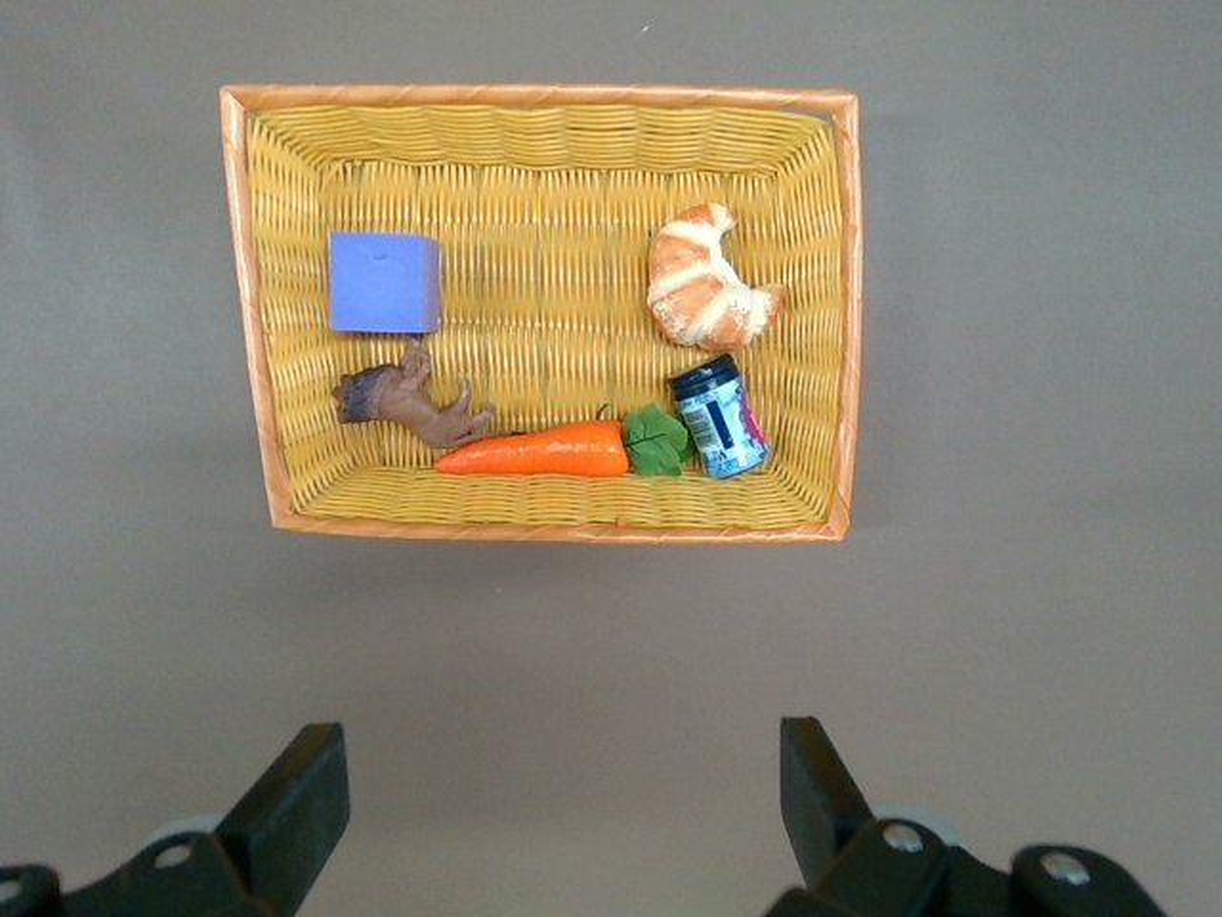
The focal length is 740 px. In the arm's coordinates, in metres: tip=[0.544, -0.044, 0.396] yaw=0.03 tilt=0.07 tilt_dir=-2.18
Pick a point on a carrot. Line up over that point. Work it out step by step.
Carrot: pixel (587, 447)
Going straight down, the gripper lands at: (616, 460)
Offset right in the picture ≈ -0.020 m
Offset up in the picture ≈ 0.009 m
Picture right, in the arm's axes = (cos(yaw), sin(yaw)) = (cos(0.03), sin(0.03)) = (1.000, 0.030)
Picture up, in the arm's axes = (-sin(yaw), cos(yaw)) = (-0.030, 1.000)
Move = offset right × picture right + offset up × picture up = -0.020 × (1.000, 0.030) + 0.009 × (-0.030, 1.000) = (-0.020, 0.008) m
New position = tip + move = (0.544, -0.044) + (-0.020, 0.008) = (0.524, -0.036) m
Distance to move = √((-0.020)² + 0.008²) = 0.022 m
Lined up before moving (within 0.02 m)? 0.022 ≥ 0.02, so no
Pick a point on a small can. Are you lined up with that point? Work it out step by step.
Small can: pixel (711, 392)
Going straight down, the gripper lands at: (616, 460)
Offset right in the picture ≈ 0.064 m
Offset up in the picture ≈ 0.047 m
Picture right, in the arm's axes = (cos(yaw), sin(yaw)) = (cos(0.03), sin(0.03)) = (1.000, 0.030)
Picture up, in the arm's axes = (-sin(yaw), cos(yaw)) = (-0.030, 1.000)
Move = offset right × picture right + offset up × picture up = 0.064 × (1.000, 0.030) + 0.047 × (-0.030, 1.000) = (0.063, 0.049) m
New position = tip + move = (0.544, -0.044) + (0.063, 0.049) = (0.607, 0.005) m
Distance to move = √(0.063² + 0.049²) = 0.080 m
Lined up (within 0.02 m)? 0.080 ≥ 0.02, so no
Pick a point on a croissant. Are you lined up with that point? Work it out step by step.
Croissant: pixel (701, 304)
Going straight down, the gripper lands at: (616, 460)
Offset right in the picture ≈ 0.057 m
Offset up in the picture ≈ 0.105 m
Picture right, in the arm's axes = (cos(yaw), sin(yaw)) = (cos(0.03), sin(0.03)) = (1.000, 0.030)
Picture up, in the arm's axes = (-sin(yaw), cos(yaw)) = (-0.030, 1.000)
Move = offset right × picture right + offset up × picture up = 0.057 × (1.000, 0.030) + 0.105 × (-0.030, 1.000) = (0.054, 0.107) m
New position = tip + move = (0.544, -0.044) + (0.054, 0.107) = (0.598, 0.063) m
Distance to move = √(0.054² + 0.107²) = 0.120 m
Lined up (within 0.02 m)? 0.120 ≥ 0.02, so no
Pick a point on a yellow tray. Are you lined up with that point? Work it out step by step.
Yellow tray: pixel (545, 186)
Going straight down, the gripper lands at: (616, 460)
Offset right in the picture ≈ -0.048 m
Offset up in the picture ≈ 0.189 m
Picture right, in the arm's axes = (cos(yaw), sin(yaw)) = (cos(0.03), sin(0.03)) = (1.000, 0.030)
Picture up, in the arm's axes = (-sin(yaw), cos(yaw)) = (-0.030, 1.000)
Move = offset right × picture right + offset up × picture up = -0.048 × (1.000, 0.030) + 0.189 × (-0.030, 1.000) = (-0.054, 0.188) m
New position = tip + move = (0.544, -0.044) + (-0.054, 0.188) = (0.490, 0.144) m
Distance to move = √((-0.054)² + 0.188²) = 0.196 m
Lined up (within 0.02 m)? 0.196 ≥ 0.02, so no
